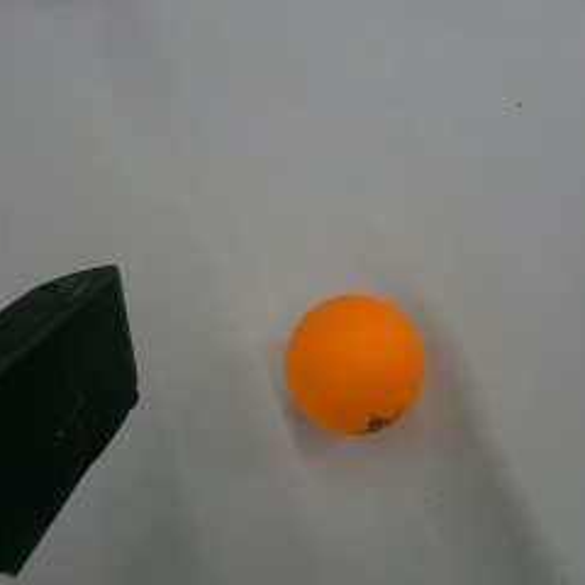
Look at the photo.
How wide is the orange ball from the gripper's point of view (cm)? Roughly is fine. About 4 centimeters.
